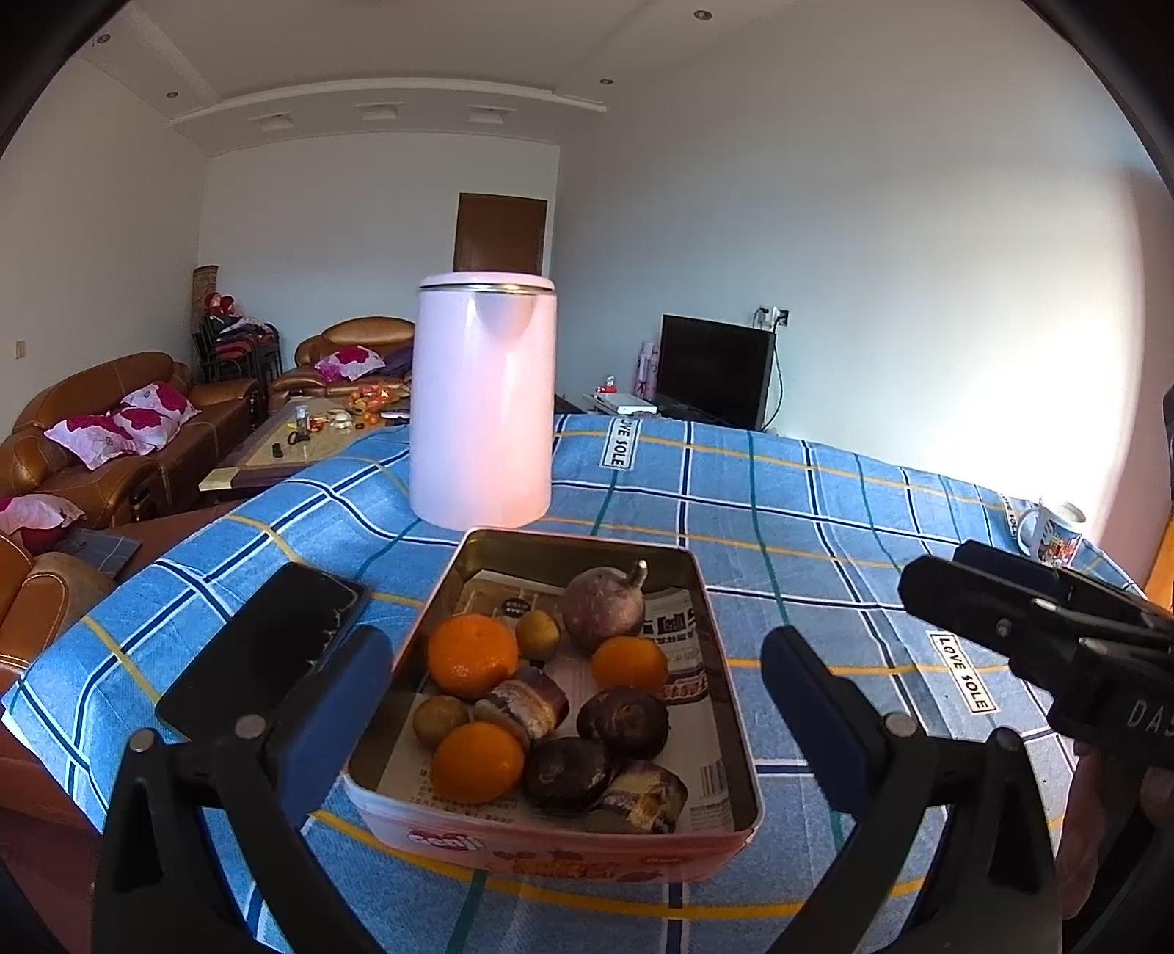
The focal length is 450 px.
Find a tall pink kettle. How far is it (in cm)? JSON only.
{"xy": [483, 362], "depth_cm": 32.8}
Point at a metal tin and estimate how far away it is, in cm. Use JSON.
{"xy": [548, 558], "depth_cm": 29.9}
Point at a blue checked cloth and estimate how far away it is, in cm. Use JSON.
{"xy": [797, 531], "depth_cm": 42.5}
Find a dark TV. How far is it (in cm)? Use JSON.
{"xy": [715, 365], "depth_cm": 184.0}
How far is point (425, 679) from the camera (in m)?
0.21
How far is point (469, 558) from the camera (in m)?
0.29
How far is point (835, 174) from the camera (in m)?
1.17
